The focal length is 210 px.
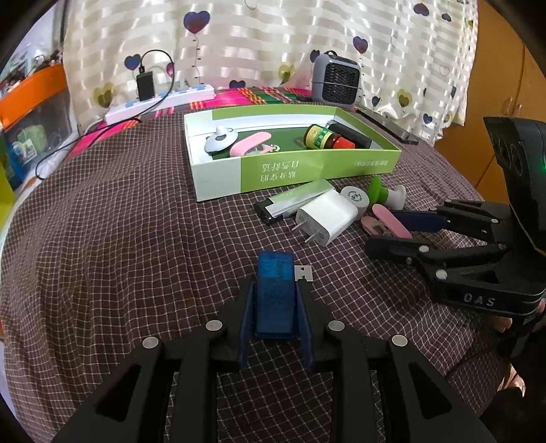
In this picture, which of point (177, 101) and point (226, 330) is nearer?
point (226, 330)

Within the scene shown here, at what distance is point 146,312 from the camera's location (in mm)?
103

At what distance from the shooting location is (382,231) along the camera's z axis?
158 mm

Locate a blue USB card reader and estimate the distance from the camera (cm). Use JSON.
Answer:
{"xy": [275, 296], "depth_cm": 11.0}

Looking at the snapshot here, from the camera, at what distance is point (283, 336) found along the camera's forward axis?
0.101 m

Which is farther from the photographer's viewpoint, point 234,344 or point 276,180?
point 276,180

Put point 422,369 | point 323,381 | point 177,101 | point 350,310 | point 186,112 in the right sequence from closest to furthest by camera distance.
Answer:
point 422,369 < point 323,381 < point 350,310 < point 186,112 < point 177,101

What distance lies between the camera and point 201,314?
0.110m

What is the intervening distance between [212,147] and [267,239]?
0.126m

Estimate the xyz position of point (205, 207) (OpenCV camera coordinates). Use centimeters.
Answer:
(-5.4, -2.0, 16.4)

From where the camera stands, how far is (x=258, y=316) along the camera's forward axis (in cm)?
10.3

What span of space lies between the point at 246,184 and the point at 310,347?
134mm

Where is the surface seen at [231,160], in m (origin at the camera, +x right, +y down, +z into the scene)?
(-0.030, -0.052, 0.147)

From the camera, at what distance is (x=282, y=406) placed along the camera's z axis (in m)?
0.081

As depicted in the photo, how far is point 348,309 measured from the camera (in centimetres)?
12.0

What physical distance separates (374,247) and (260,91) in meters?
0.499

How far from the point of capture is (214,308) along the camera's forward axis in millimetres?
114

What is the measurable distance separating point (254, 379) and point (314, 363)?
0.153ft
